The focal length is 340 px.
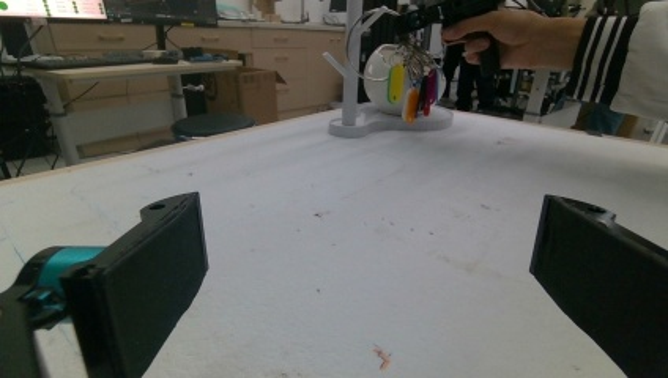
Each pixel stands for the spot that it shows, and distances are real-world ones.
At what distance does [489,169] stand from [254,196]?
26.1cm

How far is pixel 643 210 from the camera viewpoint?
30.4 centimetres

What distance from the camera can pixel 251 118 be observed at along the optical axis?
4.524 ft

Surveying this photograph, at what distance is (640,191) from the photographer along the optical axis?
0.344m

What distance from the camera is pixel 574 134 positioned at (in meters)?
0.539

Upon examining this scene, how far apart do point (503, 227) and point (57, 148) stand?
88.76 inches

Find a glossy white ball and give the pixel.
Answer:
(385, 74)

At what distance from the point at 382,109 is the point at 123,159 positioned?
0.384 metres

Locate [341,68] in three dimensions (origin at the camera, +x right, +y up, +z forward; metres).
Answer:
(0.009, 0.166, 0.469)

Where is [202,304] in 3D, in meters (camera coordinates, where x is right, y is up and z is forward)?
(-0.071, -0.062, 0.183)

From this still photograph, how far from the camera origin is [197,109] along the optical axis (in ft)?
6.951

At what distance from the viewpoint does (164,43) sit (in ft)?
5.893

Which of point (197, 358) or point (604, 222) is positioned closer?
point (604, 222)

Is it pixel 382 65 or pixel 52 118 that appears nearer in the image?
pixel 382 65

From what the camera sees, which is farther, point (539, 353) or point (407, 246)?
point (407, 246)

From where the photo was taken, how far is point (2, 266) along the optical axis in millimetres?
206

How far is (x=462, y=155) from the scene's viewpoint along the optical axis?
431mm

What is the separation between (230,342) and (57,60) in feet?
4.829
